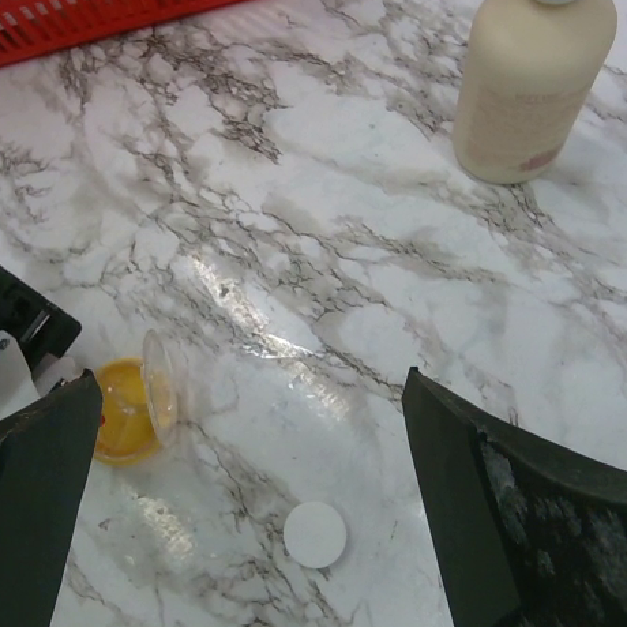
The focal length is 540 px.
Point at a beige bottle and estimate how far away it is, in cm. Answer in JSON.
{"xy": [539, 44], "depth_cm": 28.6}
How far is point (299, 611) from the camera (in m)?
0.321
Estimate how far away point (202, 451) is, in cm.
36.6
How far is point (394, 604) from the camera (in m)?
0.312
